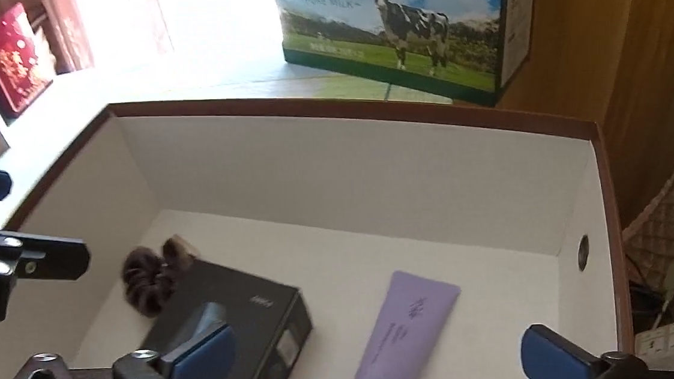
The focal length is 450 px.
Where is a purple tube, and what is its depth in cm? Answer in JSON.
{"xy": [400, 349], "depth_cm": 24.6}
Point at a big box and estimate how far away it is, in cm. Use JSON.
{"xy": [356, 118], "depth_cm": 25.0}
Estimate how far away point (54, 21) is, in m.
1.238
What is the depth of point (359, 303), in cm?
29.2
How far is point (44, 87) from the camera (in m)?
0.598
